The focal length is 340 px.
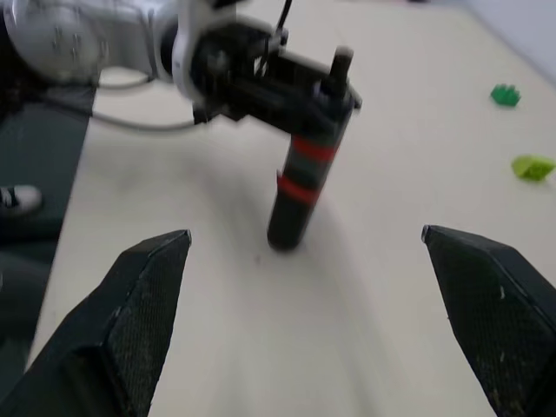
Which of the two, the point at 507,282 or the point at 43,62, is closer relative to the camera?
the point at 507,282

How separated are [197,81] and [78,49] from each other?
95mm

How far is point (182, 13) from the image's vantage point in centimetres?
20.9

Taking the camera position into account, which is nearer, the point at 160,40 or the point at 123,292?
the point at 123,292

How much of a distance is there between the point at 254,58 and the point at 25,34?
162 millimetres

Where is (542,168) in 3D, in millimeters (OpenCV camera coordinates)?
(346, -54, 438)

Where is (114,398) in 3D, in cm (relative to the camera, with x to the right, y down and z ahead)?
(-3.0, 3.4, 6.1)

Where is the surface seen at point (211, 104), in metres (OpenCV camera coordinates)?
(-0.047, -0.075, 0.242)

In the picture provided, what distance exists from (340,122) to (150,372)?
6.96 inches

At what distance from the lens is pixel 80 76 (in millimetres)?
260

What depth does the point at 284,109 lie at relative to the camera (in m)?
0.207

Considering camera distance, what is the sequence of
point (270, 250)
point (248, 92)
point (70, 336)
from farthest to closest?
1. point (270, 250)
2. point (248, 92)
3. point (70, 336)

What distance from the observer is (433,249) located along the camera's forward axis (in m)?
0.099

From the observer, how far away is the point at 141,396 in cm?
6.6

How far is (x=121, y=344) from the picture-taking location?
60 millimetres

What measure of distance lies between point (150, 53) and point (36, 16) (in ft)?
0.248

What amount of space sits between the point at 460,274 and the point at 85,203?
328mm

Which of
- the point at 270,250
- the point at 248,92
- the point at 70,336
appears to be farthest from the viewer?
the point at 270,250

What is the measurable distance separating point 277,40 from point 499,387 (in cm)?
23.9

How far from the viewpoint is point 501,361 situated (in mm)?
67

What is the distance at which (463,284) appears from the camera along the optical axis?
0.082 m

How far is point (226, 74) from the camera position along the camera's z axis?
221mm

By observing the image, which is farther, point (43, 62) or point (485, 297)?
point (43, 62)
